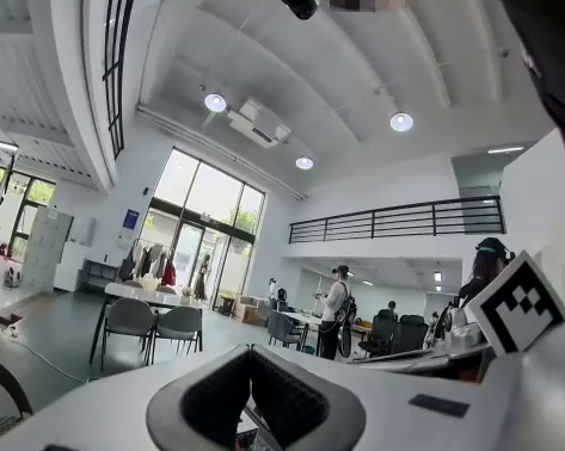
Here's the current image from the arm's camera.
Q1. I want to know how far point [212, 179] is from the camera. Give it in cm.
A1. The depth is 529.1 centimetres.

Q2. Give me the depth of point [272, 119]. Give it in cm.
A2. Point [272, 119] sits about 446.7 centimetres away.

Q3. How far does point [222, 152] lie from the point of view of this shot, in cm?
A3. Its depth is about 503.4 centimetres.

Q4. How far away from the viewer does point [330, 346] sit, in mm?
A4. 2405 millimetres or so.

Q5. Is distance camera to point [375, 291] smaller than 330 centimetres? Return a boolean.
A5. False

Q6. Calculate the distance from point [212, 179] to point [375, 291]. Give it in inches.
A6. Around 280.6 inches.

